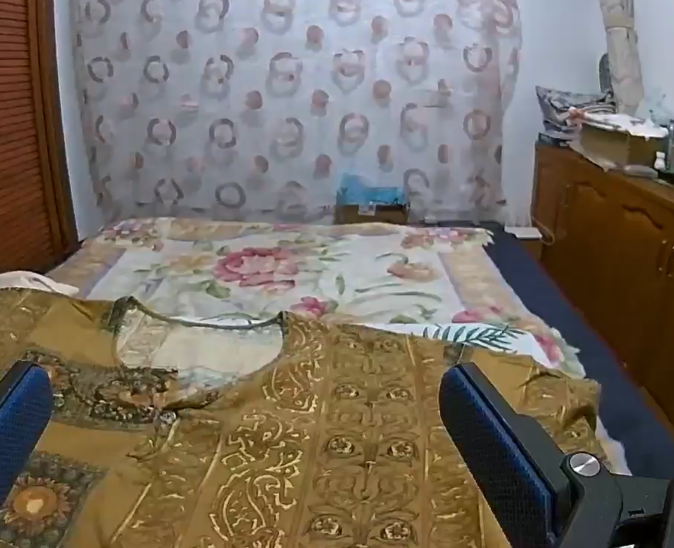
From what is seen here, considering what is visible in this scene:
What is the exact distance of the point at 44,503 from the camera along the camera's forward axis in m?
0.235

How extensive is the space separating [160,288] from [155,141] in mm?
1293

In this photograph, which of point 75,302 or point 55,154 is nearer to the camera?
point 75,302

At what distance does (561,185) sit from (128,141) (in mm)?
2059

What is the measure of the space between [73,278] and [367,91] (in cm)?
152.5

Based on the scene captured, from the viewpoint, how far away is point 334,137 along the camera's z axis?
6.835 ft

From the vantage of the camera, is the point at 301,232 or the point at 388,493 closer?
the point at 388,493

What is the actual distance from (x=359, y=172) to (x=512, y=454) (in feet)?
6.943

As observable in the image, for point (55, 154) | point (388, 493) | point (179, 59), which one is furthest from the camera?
point (179, 59)

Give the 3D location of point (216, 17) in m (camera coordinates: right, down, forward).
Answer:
(-0.511, -1.179, 1.856)

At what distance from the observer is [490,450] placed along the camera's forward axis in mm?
93

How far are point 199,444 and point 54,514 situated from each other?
11.6 centimetres

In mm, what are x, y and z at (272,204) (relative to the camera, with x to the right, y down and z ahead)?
(-305, -330, 2184)

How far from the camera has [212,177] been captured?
2.133m

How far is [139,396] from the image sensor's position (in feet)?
1.148

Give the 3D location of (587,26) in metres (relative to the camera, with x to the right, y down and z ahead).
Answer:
(1.328, -1.174, 1.860)

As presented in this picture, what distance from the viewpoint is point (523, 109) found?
203.7cm

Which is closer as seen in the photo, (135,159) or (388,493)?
(388,493)

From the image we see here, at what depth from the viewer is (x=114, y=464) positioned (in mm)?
277

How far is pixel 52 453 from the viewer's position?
279 mm

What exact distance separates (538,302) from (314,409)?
0.893 meters

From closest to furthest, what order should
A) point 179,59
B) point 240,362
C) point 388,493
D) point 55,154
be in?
point 388,493 → point 240,362 → point 55,154 → point 179,59

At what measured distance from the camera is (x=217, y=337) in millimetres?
448
